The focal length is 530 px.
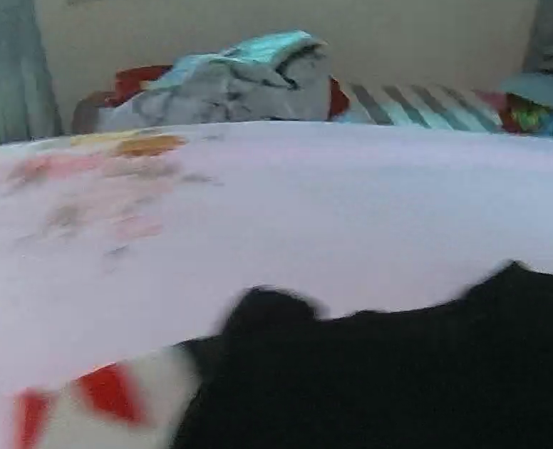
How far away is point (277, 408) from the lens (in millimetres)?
168

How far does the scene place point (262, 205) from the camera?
32.2 cm

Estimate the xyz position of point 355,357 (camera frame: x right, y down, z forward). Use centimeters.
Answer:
(2.9, 4.9, 18.9)

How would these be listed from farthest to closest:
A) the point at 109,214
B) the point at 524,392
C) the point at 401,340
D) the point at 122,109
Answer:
the point at 122,109 > the point at 109,214 > the point at 401,340 > the point at 524,392

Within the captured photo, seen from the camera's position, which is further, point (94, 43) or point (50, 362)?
point (94, 43)

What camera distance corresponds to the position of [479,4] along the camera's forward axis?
1660 millimetres

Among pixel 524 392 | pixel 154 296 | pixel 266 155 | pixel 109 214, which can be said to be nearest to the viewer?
pixel 524 392

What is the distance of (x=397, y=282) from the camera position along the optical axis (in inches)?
9.87

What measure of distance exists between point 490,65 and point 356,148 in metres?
1.586

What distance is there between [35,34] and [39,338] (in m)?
1.677

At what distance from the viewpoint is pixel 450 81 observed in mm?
1757

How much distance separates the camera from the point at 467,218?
1.008ft

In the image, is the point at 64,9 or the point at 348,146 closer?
the point at 348,146

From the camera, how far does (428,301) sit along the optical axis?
236 mm

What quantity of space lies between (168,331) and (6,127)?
1.662 meters

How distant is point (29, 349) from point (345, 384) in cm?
14.1

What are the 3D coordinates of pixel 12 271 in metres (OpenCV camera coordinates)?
(-0.147, 0.018, 0.269)

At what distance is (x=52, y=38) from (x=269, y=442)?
1.798 m

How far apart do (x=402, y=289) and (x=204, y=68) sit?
40.90 inches

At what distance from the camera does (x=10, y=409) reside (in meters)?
0.184

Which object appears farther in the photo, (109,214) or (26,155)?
(26,155)

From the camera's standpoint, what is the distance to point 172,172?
14.45 inches

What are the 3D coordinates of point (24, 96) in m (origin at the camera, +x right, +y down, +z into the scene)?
(-0.829, -0.453, 1.581)
